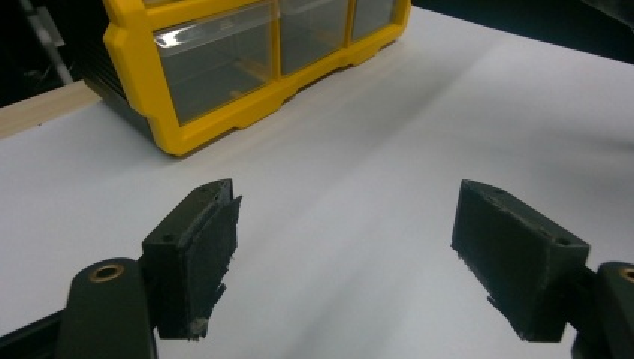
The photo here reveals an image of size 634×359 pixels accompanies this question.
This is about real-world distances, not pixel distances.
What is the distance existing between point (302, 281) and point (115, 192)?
0.17 meters

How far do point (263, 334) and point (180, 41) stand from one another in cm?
20.2

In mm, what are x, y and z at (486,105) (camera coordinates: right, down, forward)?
(201, -86, 377)

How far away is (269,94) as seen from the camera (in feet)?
1.06

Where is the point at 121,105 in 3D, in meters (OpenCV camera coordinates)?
(-0.170, -0.065, 0.283)

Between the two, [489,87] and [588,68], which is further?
[588,68]

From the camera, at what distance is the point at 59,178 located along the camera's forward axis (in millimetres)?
261

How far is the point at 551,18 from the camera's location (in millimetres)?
558

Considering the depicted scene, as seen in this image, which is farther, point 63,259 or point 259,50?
point 259,50

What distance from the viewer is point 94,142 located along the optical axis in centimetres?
29.2

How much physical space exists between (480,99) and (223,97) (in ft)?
0.97

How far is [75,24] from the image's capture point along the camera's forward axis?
0.836ft

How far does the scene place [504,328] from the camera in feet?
0.65

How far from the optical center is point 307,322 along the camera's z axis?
0.19 metres

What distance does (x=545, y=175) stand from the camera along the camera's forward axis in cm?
29.8

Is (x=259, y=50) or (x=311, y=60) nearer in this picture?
(x=259, y=50)

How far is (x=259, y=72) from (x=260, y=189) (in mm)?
123
